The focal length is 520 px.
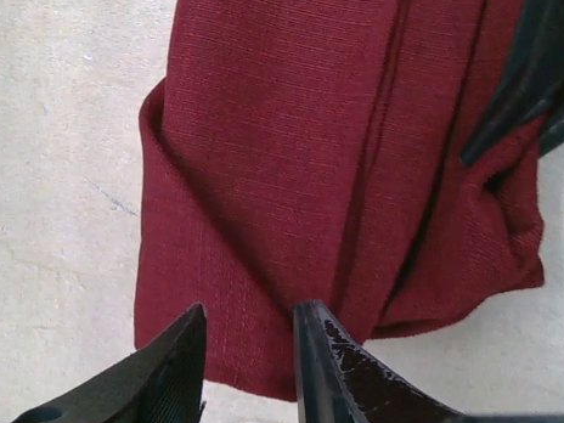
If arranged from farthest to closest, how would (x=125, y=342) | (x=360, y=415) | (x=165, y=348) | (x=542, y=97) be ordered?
(x=125, y=342) → (x=542, y=97) → (x=165, y=348) → (x=360, y=415)

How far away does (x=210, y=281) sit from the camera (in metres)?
0.181

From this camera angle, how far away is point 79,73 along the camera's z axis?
0.220 m

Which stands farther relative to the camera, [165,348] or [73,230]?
[73,230]

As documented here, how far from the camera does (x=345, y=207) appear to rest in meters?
0.181

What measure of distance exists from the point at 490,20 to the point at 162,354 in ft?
0.480

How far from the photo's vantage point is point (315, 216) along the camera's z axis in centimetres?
18.3

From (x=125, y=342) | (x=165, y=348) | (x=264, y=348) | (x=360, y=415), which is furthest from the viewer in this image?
(x=125, y=342)

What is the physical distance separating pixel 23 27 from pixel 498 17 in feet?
0.625

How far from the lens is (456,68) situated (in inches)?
6.86

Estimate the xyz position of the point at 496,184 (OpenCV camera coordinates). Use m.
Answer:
(0.061, -0.008, 0.149)

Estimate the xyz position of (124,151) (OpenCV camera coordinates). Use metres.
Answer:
(-0.065, -0.025, 0.217)

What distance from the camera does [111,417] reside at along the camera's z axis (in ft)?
0.231

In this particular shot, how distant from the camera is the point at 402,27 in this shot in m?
0.178

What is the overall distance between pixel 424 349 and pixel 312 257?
56mm

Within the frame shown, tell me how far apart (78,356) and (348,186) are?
0.140 metres

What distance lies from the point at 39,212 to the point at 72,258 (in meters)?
0.025

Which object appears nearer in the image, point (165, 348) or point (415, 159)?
point (165, 348)

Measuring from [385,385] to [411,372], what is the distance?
11.3 cm

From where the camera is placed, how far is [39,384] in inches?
9.06

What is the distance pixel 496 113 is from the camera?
15.4 cm

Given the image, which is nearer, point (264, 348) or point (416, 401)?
point (416, 401)

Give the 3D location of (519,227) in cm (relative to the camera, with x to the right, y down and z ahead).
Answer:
(6.5, 0.5, 14.2)
